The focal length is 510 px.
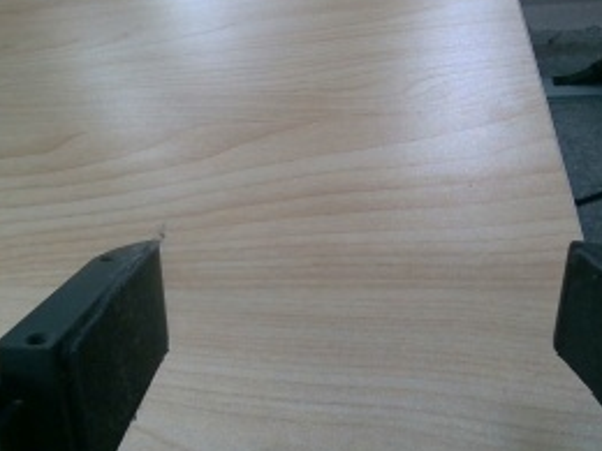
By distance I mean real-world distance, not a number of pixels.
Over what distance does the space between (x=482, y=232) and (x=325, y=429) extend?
7.7 centimetres

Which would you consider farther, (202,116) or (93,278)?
(202,116)

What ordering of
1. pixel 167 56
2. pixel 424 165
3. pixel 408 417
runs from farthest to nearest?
pixel 167 56, pixel 424 165, pixel 408 417

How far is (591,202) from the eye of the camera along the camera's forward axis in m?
1.068

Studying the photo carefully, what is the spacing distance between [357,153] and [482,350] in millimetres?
91

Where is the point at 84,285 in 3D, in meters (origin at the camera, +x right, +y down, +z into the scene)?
(-0.034, 0.010, 0.081)

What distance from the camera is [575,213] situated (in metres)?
0.153

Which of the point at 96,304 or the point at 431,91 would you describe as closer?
the point at 96,304

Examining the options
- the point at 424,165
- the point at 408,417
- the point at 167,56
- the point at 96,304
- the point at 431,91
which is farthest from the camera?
the point at 167,56

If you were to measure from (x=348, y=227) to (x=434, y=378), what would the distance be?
0.193ft

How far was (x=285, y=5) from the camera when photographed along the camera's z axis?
291 mm

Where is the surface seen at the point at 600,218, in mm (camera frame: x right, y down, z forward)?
(637, -15, 1039)

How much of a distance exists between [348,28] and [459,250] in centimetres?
15.5

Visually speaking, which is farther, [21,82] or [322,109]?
[21,82]

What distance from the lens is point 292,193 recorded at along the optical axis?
183 mm

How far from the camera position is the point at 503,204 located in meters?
0.161

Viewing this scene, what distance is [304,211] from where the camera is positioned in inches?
6.92

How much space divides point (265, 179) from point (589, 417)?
0.128 metres

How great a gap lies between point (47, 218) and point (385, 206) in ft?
0.424

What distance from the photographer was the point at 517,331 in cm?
13.0

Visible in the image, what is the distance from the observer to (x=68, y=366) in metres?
0.065

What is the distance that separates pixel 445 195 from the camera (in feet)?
0.553

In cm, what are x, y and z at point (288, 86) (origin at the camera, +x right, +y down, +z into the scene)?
(-0.5, -6.3, 23.2)
